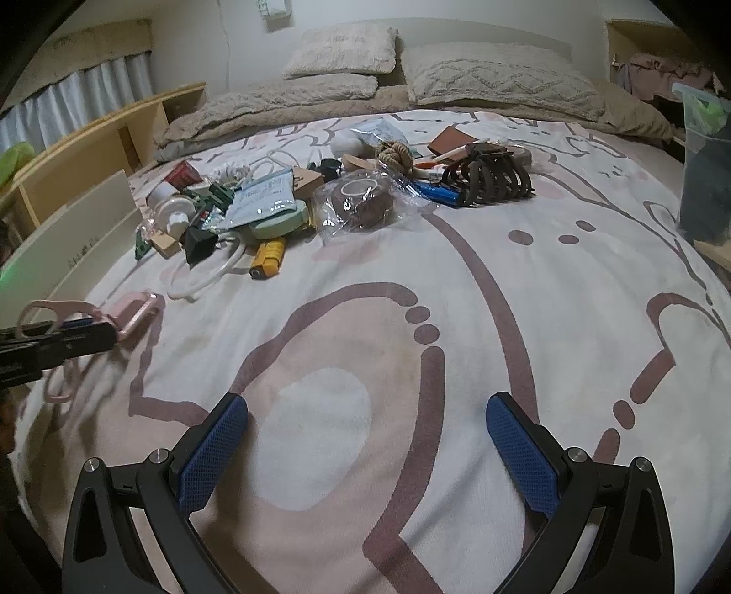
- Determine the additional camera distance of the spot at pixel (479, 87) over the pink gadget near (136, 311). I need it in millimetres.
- 401 millimetres
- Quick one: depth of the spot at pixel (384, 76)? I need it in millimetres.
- 695 millimetres
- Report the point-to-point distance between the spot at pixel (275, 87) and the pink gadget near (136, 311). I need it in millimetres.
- 900 millimetres
